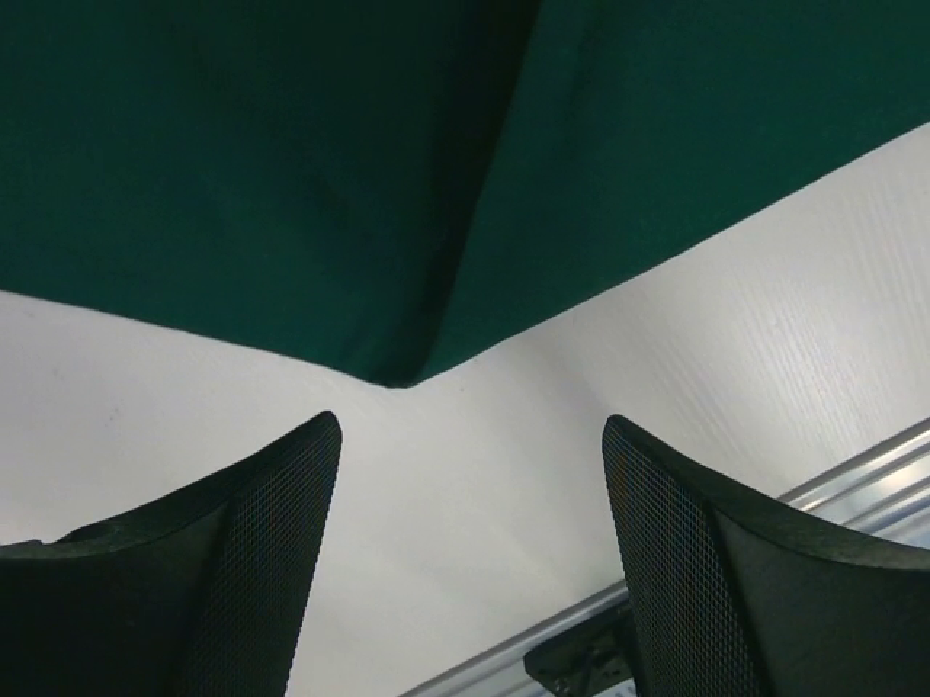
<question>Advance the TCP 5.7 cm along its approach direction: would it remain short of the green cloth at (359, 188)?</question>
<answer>yes</answer>
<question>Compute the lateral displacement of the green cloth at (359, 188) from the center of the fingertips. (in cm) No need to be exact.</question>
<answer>left: 5 cm</answer>
